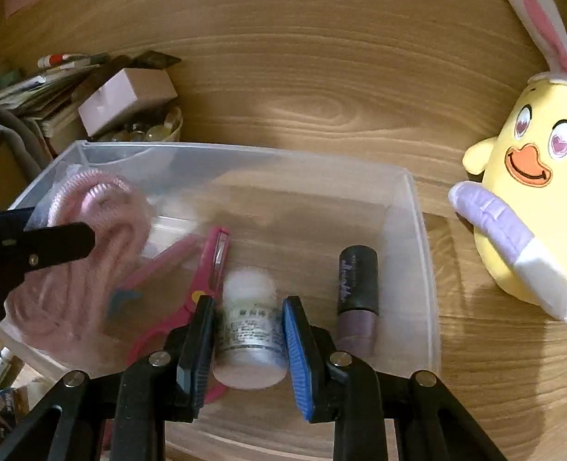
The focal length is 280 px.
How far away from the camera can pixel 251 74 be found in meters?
0.237

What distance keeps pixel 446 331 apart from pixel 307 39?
252 millimetres

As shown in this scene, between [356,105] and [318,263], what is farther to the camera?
[356,105]

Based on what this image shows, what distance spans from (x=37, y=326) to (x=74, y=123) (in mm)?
207

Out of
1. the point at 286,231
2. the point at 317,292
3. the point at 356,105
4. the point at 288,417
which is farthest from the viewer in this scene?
the point at 356,105

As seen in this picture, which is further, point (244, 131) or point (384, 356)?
point (244, 131)

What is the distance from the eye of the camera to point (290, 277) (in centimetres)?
19.6

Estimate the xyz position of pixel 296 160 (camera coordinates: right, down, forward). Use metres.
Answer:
(0.009, -0.042, 0.169)

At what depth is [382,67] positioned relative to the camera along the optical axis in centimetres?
20.9

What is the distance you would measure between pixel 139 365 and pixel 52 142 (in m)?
0.251

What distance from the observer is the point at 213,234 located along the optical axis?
203 mm

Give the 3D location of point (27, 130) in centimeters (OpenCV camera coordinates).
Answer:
(-23.4, -9.7, 17.2)

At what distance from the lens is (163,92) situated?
232 millimetres

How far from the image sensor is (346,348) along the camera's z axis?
144 millimetres

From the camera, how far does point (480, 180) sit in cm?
23.5

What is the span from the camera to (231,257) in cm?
20.7

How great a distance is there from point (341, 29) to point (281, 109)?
0.325ft

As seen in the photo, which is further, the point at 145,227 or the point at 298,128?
the point at 298,128

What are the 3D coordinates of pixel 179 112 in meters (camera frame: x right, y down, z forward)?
(-0.098, -0.116, 0.246)

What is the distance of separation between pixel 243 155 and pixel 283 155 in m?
0.025

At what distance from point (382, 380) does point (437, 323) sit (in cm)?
3.6

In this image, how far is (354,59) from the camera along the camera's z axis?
0.210m

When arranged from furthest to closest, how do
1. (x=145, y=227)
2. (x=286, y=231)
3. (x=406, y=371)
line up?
(x=286, y=231), (x=145, y=227), (x=406, y=371)
